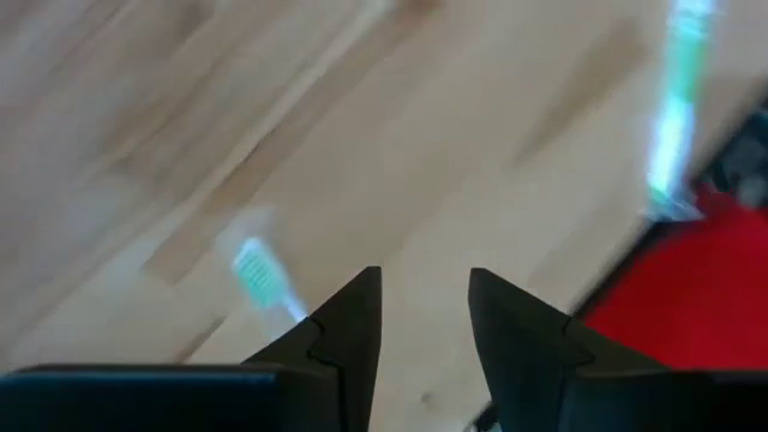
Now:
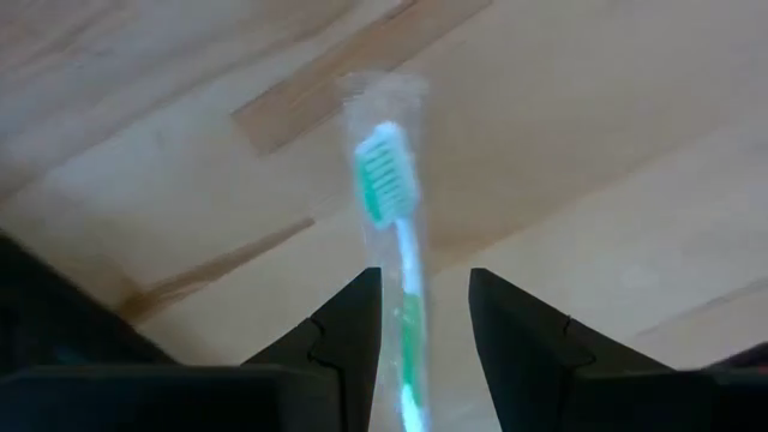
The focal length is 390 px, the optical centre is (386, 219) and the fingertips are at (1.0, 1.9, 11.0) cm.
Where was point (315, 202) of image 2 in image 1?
[219, 306]
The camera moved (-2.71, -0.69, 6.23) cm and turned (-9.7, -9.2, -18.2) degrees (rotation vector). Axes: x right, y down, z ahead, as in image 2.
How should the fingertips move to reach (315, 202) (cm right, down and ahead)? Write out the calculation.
Match in image 1: (219, 306)
Lens distortion: small, but the parallax is too slight for a reliable depth
Depth by eye ≈ 12.6 cm
Right of the camera = (x - centre x) · depth / focal length = (315 - 386) · 12.6 / 390 = -2.3 cm
Down from the camera = (y - centre y) · depth / focal length = (202 - 219) · 12.6 / 390 = -0.5 cm
Offset = (right, down, depth) - fingertips = (-2.3, -0.5, 12.6) - (1.0, 1.9, 11.0) = (-3.3, -2.4, 1.6) cm
Between the fingers? no
